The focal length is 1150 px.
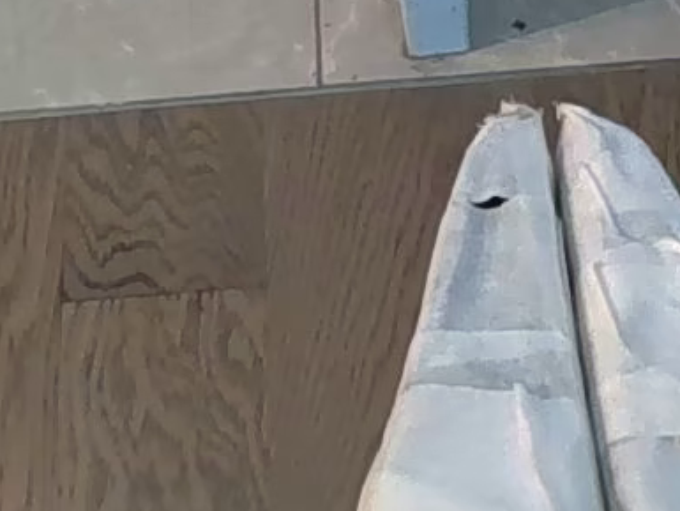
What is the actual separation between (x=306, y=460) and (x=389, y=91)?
0.253m

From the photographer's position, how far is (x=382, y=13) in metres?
0.802

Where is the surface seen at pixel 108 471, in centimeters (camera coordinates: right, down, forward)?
(-13.9, 13.0, 71.9)

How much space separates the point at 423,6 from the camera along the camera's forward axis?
2.362 feet

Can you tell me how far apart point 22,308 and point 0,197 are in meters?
0.081

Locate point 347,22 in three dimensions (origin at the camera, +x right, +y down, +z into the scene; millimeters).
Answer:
(5, -163, 803)

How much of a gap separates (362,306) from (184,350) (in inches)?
4.53

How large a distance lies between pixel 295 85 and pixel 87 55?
0.149m

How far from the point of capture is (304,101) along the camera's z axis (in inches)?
30.95

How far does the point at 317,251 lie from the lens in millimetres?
751

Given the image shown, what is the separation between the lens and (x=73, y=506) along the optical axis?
71.4 centimetres

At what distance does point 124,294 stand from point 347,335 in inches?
5.76

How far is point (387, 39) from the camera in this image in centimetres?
79.4

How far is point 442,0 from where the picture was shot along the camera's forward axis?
71.6cm

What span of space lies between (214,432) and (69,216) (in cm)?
17.7

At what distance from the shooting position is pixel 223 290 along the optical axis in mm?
749

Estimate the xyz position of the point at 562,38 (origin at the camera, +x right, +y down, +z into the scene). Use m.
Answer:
(0.154, -0.150, 0.781)

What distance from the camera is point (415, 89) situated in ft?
2.560
